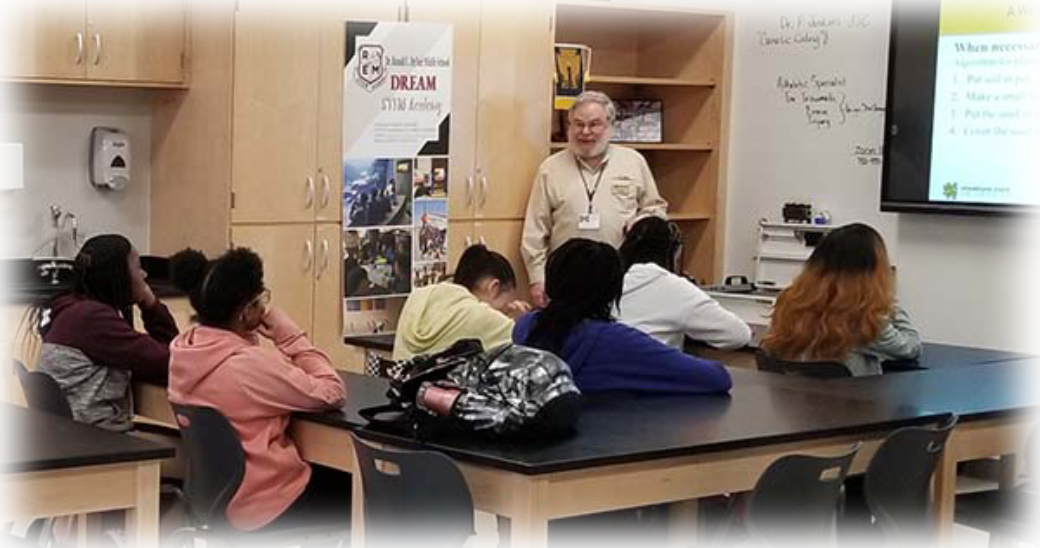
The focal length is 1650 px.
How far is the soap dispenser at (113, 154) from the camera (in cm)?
666.4
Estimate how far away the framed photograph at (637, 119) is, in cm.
804.7
